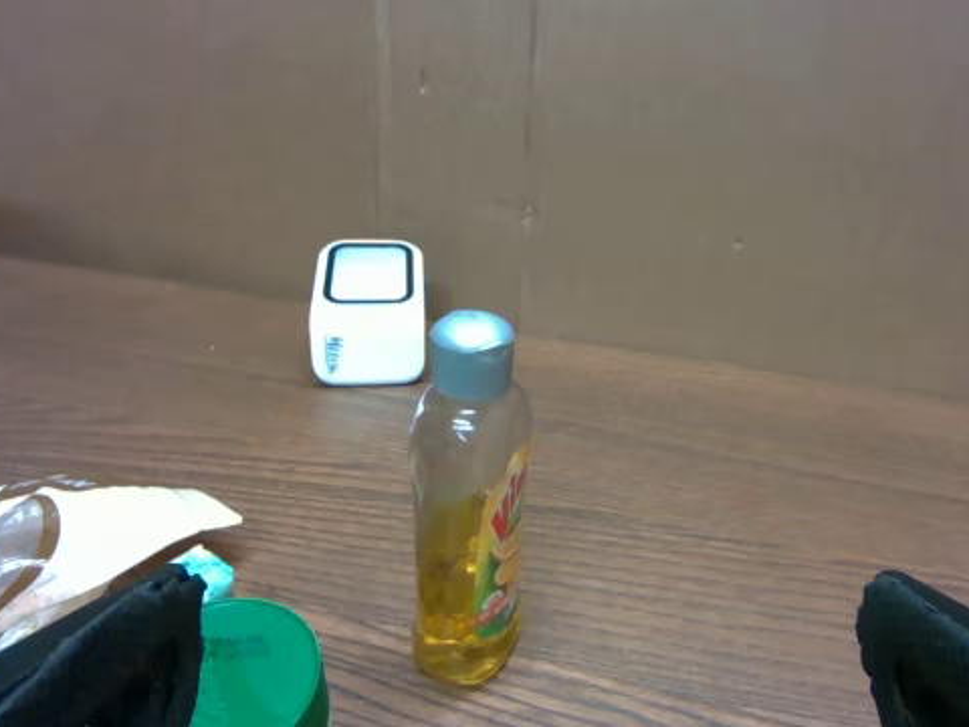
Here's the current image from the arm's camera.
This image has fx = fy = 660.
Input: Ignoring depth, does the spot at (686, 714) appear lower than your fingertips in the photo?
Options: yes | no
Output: yes
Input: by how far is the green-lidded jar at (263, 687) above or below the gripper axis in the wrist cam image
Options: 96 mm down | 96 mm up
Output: 96 mm down
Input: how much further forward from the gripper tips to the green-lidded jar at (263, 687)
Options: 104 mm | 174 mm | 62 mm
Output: 62 mm
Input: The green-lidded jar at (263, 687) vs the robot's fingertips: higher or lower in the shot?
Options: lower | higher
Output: lower
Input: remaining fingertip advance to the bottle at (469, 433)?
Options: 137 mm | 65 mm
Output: 137 mm
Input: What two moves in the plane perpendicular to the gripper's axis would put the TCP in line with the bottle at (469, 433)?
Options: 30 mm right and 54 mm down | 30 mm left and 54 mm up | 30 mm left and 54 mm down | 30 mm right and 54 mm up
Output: 30 mm left and 54 mm down
